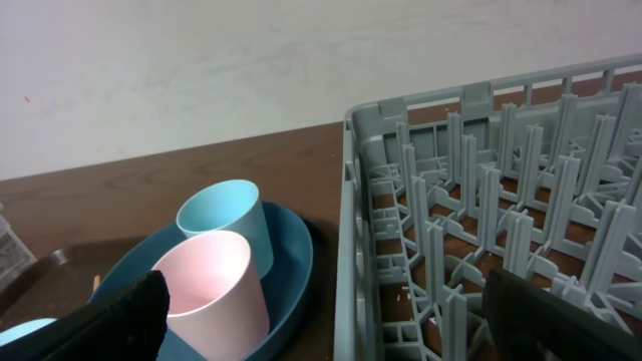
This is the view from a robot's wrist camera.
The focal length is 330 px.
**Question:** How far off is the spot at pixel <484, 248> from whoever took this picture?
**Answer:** about 11.2 inches

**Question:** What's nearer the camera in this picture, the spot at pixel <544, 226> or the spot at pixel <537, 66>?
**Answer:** the spot at pixel <544, 226>

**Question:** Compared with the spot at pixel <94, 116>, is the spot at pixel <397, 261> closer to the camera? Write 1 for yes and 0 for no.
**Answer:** 1

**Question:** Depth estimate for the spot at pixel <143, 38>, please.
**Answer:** about 21.7 inches

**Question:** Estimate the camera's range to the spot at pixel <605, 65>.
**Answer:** about 12.4 inches

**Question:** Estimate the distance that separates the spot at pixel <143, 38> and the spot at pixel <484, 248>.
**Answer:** about 23.5 inches

